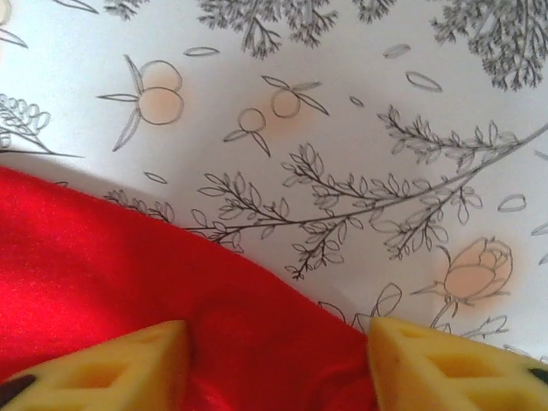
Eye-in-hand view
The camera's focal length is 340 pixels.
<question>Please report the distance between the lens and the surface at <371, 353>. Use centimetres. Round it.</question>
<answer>~10 centimetres</answer>
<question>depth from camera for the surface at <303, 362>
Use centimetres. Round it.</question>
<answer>~9 centimetres</answer>
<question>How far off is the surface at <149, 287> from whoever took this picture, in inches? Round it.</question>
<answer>~3 inches</answer>
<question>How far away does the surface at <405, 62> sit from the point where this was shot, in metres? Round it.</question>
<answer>~0.08 metres</answer>
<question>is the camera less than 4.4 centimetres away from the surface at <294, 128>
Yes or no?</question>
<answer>no</answer>
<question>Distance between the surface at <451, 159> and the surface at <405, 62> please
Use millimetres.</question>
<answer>~26 millimetres</answer>
